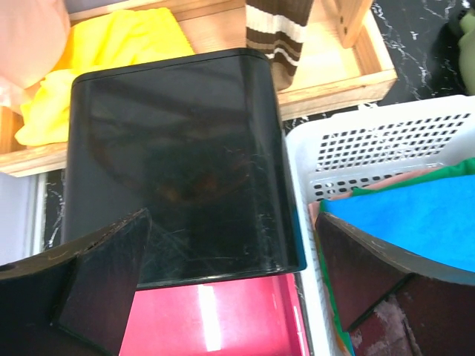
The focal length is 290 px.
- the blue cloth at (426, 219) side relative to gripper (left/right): right
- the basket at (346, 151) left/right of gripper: right
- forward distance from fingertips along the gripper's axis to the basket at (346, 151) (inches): 6.9
